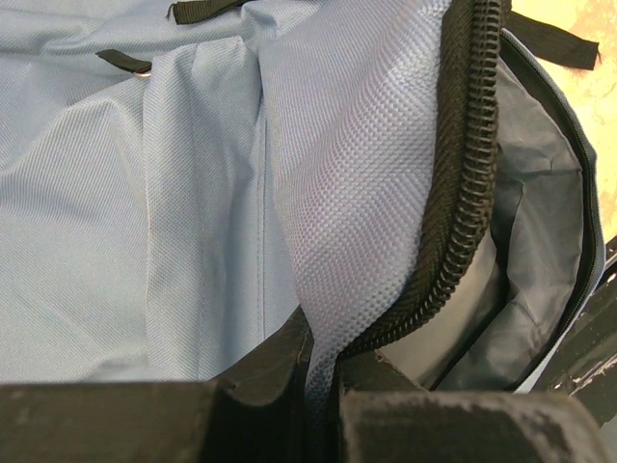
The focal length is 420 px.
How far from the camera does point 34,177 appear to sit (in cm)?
29.5

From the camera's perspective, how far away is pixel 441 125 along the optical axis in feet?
0.28

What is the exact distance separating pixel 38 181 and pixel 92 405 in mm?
312

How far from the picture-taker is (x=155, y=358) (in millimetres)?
280

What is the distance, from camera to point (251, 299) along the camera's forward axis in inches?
11.23

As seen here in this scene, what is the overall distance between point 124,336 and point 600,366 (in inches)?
15.64

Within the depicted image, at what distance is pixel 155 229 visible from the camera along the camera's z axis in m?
0.27

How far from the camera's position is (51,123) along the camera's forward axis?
28.8 cm

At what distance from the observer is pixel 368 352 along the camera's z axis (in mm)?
92

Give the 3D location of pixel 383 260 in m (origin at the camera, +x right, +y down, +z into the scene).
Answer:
(0.017, 0.006, 0.090)

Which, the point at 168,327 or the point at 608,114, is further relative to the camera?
the point at 608,114

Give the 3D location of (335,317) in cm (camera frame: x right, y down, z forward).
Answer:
(0.6, 2.0, 9.7)

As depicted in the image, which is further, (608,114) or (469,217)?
(608,114)

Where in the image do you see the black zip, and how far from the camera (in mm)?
(461, 194), 85 mm

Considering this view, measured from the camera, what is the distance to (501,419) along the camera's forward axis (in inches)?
1.19

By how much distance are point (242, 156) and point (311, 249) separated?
0.648 feet

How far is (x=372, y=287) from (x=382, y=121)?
37 mm

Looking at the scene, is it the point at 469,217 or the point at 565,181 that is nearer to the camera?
the point at 469,217
